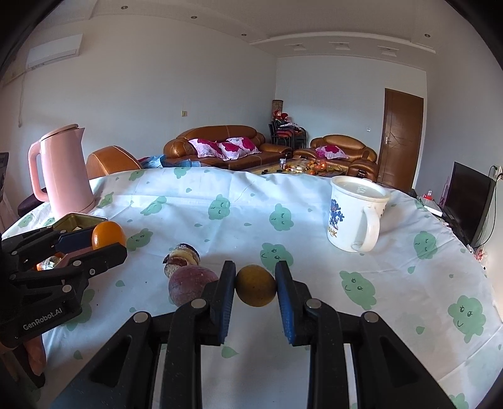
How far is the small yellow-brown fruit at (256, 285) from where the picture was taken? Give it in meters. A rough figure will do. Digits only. 0.11
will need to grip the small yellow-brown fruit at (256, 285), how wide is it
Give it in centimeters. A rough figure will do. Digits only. 3
